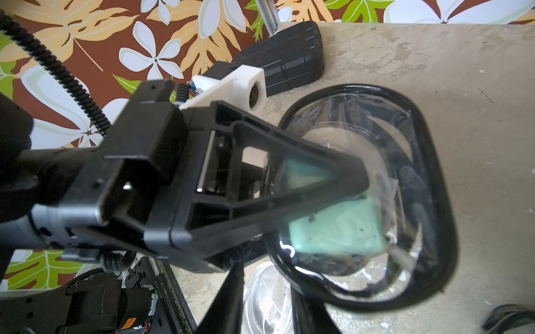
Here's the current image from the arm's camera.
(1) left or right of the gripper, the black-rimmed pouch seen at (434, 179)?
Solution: Right
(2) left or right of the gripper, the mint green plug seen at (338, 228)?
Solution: Right
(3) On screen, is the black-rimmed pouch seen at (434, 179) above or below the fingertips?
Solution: Above
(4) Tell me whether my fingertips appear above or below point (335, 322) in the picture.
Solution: Above
